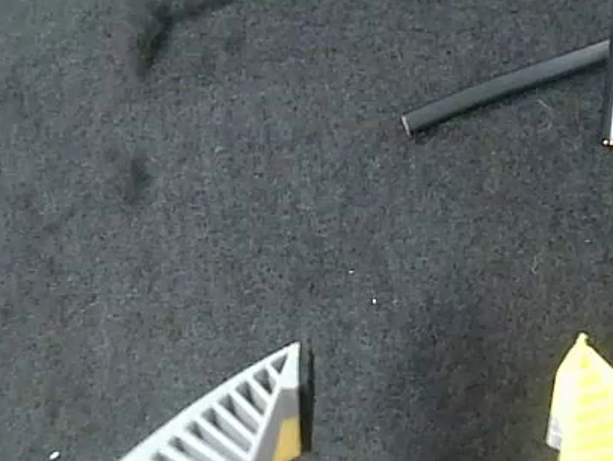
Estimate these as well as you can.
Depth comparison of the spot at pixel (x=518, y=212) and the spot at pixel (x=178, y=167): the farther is the spot at pixel (x=178, y=167).
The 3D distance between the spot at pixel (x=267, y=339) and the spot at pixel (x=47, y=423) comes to 0.063 metres.
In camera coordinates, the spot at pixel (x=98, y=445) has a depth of 0.174 metres.
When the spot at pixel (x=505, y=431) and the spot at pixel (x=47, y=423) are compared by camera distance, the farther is the spot at pixel (x=47, y=423).
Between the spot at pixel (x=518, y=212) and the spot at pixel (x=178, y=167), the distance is 0.091 metres.
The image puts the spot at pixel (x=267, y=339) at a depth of 0.167 metres.
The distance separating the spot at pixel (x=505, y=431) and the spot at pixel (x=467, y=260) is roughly 0.039 metres.
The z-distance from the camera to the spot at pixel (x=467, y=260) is 0.157 metres.
